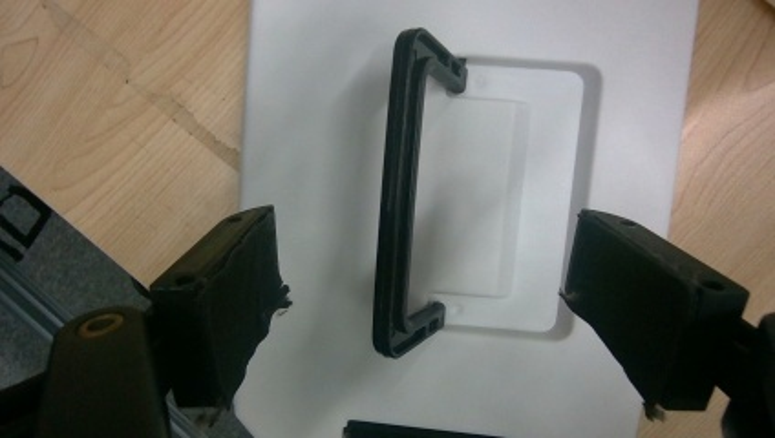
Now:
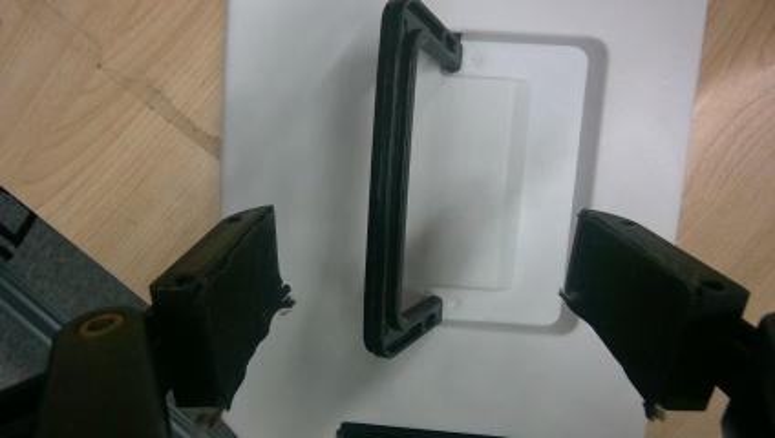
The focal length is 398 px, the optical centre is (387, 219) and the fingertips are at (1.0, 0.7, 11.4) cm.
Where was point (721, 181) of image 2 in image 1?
[710, 198]
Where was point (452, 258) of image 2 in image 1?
[454, 265]
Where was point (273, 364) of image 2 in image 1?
[282, 362]
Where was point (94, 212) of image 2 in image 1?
[117, 218]
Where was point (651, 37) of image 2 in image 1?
[642, 64]
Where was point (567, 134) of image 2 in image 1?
[564, 151]
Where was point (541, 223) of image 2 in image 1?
[539, 235]
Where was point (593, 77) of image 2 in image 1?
[588, 99]
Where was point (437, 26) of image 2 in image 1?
[444, 53]
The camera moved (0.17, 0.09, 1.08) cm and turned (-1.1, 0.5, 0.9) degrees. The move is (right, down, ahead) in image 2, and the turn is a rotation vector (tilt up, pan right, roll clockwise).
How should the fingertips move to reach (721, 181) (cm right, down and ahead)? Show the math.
In image 1: (710, 198)
Lens distortion: small
Corrected for the turn = (710, 198) rotated by (1.1, -0.5, -0.9) degrees = (704, 185)
Disparity in x = 704 - 721 = -17 px
Pixels from centre = 704 - 387 = 317 px
Depth = (focal length * move right - pixels from centre * move ahead) / disparity = (398 * 0.17 - 317 * 1.08) / (-17) = (67.66 - 342.36) / (-17) = -274.7 / (-17) = 16.2 cm
Right of the camera = (x - centre x) * depth / focal length = (721 - 387) * 16.2 / 398 = 13.6 cm
Down from the camera = (y - centre y) * depth / focal length = (181 - 219) * 16.2 / 398 = -1.5 cm
Offset = (right, down, depth) - fingertips = (13.6, -1.5, 16.2) - (1.0, 0.7, 11.4) = (12.6, -2.2, 4.8) cm
Is that point where the fingertips would close? no
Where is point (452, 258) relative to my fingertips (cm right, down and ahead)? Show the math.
In image 1: (454, 265)
Lens distortion: small
Corrected for the turn = (454, 265) rotated by (1.1, -0.5, -0.9) degrees = (451, 256)
Disparity in y = 256 - 258 = -2 px, too small to triangulate
Depth by eye ~ 15.7 cm
Right of the camera = (x - centre x) * depth / focal length = (452 - 387) * 15.7 / 398 = 2.6 cm
Down from the camera = (y - centre y) * depth / focal length = (258 - 219) * 15.7 / 398 = 1.5 cm
Offset = (right, down, depth) - fingertips = (2.6, 1.5, 15.7) - (1.0, 0.7, 11.4) = (1.6, 0.8, 4.3) cm
Is that point where the fingertips would close? no
